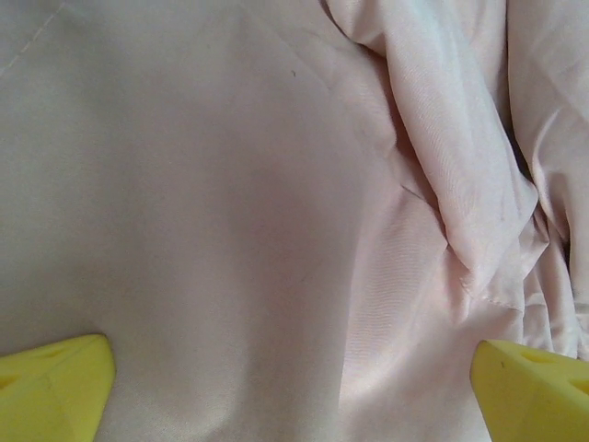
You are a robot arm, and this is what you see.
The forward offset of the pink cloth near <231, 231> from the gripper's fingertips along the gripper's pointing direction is 36 millimetres.
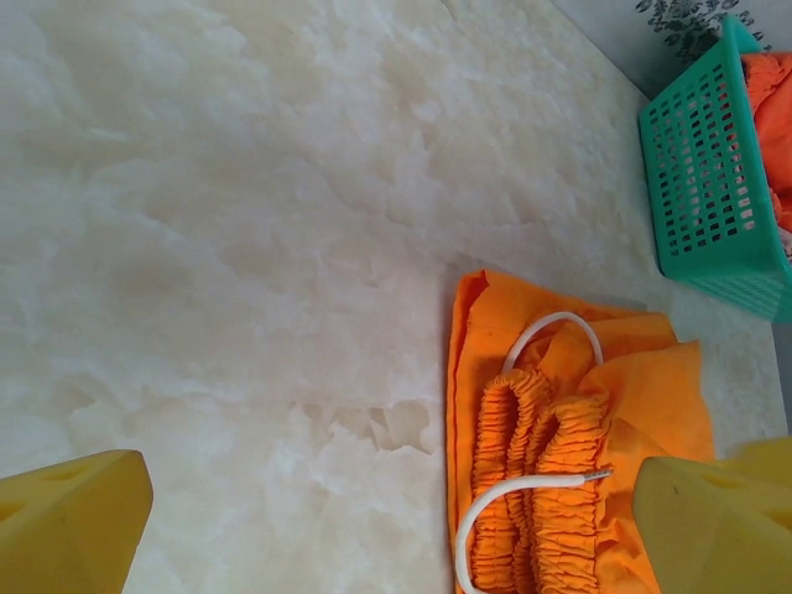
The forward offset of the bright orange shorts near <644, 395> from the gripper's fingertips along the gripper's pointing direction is 170 millimetres.
